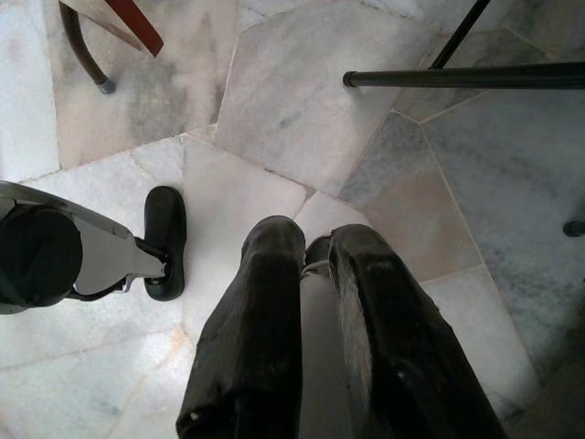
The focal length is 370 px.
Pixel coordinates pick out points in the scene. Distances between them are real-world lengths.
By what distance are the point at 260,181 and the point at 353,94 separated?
8.56 inches

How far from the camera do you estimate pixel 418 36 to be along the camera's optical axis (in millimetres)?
611

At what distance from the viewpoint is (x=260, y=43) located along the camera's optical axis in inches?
24.69

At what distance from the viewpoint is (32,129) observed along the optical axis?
2.174 ft

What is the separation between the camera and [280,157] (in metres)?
0.63

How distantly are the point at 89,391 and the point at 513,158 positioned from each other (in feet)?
2.82

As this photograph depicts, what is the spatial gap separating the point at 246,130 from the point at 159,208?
0.20 metres

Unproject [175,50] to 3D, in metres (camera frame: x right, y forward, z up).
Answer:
(-0.199, 0.633, 0.284)

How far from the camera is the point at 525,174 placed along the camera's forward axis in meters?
0.61

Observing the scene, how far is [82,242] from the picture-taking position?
1.160 ft

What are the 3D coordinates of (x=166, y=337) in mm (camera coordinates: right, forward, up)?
(-225, 665, -222)

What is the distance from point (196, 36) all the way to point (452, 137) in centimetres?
47.0

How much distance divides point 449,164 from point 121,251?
517mm

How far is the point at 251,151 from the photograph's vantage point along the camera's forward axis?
2.078 ft

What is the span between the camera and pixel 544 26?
0.60 meters

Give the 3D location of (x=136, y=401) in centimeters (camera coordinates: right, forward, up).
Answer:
(-28.4, 67.4, -34.5)

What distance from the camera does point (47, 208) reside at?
300 mm

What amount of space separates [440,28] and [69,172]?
694 millimetres
